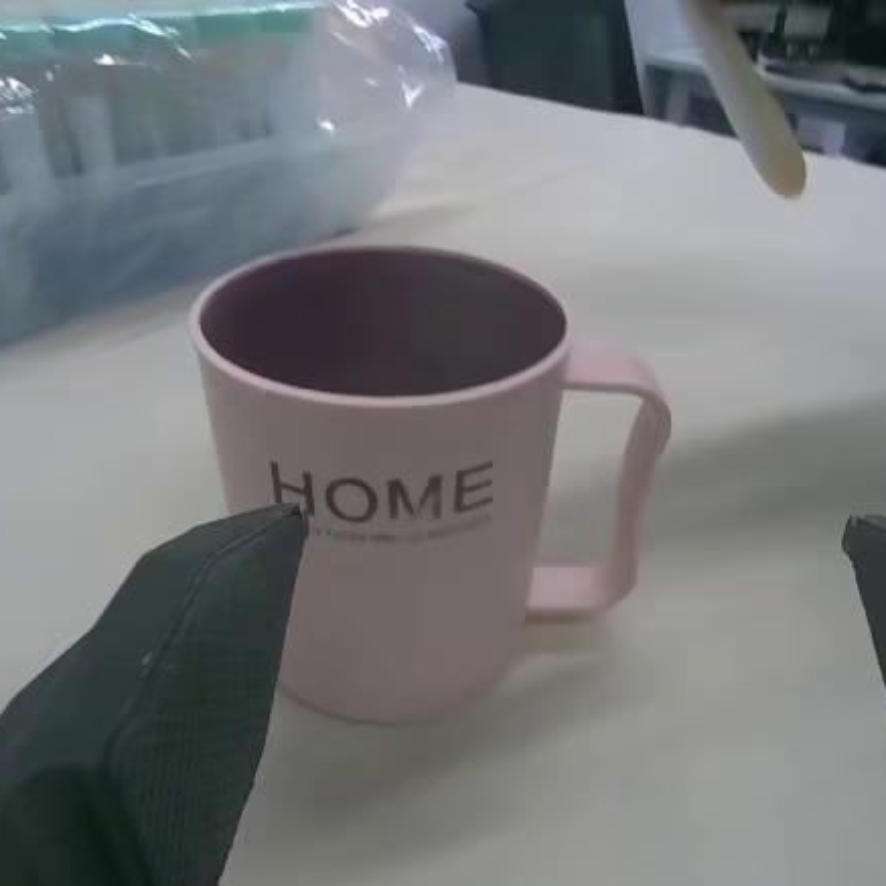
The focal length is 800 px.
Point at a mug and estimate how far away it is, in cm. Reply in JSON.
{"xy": [378, 430], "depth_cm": 13.9}
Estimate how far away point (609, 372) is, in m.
0.173
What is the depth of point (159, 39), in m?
0.323
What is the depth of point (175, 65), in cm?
33.1
